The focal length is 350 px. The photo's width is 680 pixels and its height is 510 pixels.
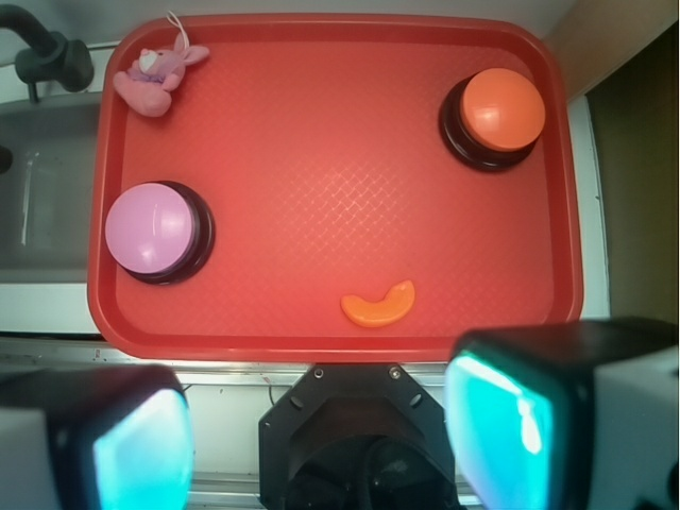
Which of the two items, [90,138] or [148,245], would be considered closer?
[148,245]

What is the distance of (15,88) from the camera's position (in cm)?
32.6

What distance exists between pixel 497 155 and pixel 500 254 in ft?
0.276

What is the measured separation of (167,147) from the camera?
0.305 metres

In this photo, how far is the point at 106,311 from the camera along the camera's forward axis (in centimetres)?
28.5

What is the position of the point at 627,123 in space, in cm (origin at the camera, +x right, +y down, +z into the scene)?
(27.0, -12.1, 28.3)

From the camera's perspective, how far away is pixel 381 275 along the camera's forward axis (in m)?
0.298

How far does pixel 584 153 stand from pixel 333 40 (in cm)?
26.3

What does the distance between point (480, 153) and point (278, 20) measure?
0.215 m

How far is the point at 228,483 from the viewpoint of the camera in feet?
0.972

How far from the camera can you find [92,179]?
12.46 inches

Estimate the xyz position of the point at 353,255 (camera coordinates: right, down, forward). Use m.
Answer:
(0.026, -0.004, 0.299)

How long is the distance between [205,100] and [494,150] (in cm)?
25.3

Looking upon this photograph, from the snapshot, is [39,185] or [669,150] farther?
[39,185]

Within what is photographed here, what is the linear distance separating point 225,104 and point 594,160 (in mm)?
352

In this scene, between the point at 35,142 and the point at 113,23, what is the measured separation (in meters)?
0.138

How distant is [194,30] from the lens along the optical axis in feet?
1.001

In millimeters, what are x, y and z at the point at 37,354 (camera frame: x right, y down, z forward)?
(-268, 89, 308)

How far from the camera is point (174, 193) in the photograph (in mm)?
263

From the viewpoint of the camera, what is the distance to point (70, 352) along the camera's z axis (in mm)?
308
